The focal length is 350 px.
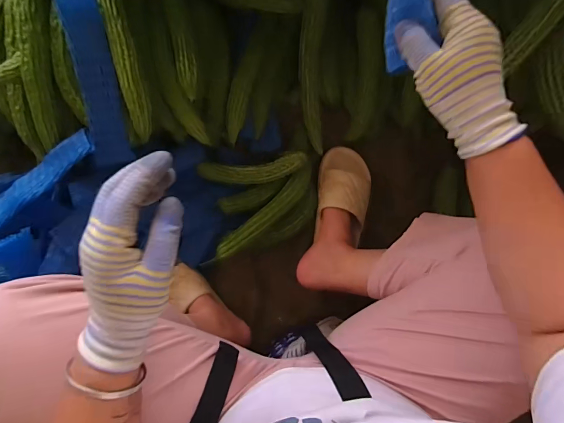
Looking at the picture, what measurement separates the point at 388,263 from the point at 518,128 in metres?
0.286

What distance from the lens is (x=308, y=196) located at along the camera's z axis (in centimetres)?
68.1

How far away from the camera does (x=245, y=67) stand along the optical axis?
612 mm

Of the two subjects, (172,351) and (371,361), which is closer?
(172,351)

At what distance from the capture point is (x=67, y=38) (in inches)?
19.41

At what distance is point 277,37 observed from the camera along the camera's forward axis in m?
0.623

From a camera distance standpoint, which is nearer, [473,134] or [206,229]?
[473,134]

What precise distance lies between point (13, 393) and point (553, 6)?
2.366 ft

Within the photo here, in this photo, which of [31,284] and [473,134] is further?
[31,284]

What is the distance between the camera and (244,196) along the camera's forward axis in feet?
2.235

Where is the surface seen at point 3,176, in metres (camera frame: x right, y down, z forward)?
(-0.521, -0.065, 0.640)

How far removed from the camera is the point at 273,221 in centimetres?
65.9

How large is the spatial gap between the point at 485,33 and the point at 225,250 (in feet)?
1.565

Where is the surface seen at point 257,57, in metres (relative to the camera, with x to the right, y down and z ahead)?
(-0.042, -0.268, 0.612)

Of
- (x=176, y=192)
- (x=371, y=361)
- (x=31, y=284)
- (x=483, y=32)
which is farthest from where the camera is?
(x=176, y=192)

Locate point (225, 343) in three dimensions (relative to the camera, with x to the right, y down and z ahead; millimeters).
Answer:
(-72, 169, 450)

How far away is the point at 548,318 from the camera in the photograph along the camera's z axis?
0.991ft

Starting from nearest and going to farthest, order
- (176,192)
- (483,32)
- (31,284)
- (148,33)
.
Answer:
(483,32), (31,284), (148,33), (176,192)

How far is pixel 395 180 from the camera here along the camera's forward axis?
68.9 cm

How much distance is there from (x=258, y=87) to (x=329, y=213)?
259 millimetres

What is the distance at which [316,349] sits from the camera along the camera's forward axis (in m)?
0.454

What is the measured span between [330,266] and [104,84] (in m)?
0.467

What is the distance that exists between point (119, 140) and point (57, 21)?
0.182 meters
